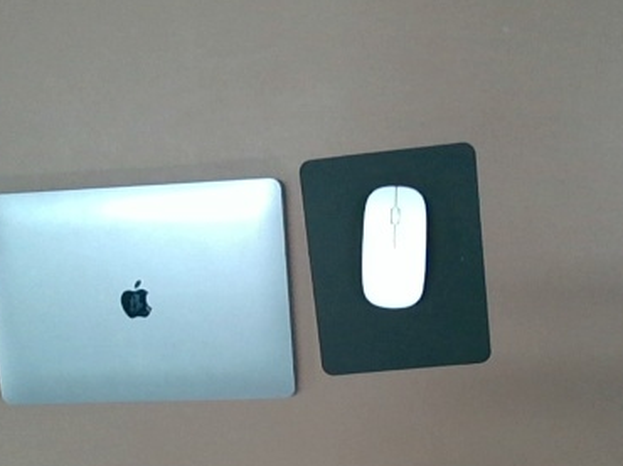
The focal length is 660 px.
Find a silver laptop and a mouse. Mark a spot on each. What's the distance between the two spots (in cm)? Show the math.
Silver laptop: at (143, 293), depth: about 63.4 cm
Mouse: at (394, 211), depth: about 59.4 cm
Offset across the image: about 25.2 cm
Depth offset = 63.4 - 59.4 = 4.0 cm
Straight-line distance = sqrt(offset across the image^2 + depth offset^2) = sqrt(25.2^2 + 4.0^2) = 25.5 cm
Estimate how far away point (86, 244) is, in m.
0.630
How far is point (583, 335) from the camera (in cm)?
62.3
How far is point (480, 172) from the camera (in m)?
0.605
